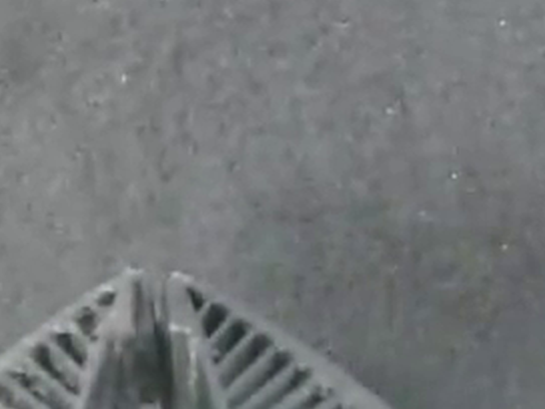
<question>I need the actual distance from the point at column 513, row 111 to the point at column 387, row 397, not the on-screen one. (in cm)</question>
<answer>I'd say 5.3 centimetres.</answer>
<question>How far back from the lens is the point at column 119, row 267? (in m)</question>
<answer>0.155 metres or so.</answer>
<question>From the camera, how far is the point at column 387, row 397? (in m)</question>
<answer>Somewhere near 0.150 metres.</answer>
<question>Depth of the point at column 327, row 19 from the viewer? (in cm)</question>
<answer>It's about 16.2 centimetres away.</answer>
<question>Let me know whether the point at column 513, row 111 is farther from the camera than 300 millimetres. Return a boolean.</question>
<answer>false</answer>
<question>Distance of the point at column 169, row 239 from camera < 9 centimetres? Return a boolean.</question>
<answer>false</answer>
